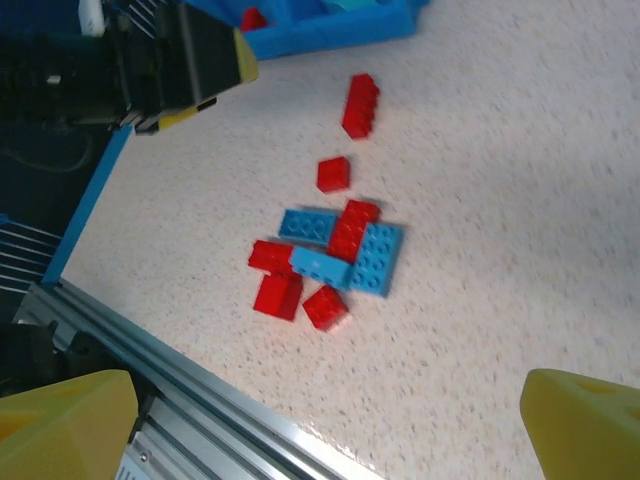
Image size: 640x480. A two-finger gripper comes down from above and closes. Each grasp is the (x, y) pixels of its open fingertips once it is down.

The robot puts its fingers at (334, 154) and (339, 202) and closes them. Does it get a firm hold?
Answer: Yes

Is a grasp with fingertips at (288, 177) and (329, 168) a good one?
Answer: No

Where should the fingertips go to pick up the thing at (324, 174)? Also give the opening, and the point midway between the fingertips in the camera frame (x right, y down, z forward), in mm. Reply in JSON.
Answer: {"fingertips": [[314, 196], [359, 159]], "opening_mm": 63, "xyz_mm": [17, -71, 426]}

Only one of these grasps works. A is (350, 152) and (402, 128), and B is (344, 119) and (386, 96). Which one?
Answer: B

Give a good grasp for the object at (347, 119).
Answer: [[343, 104], [391, 81]]

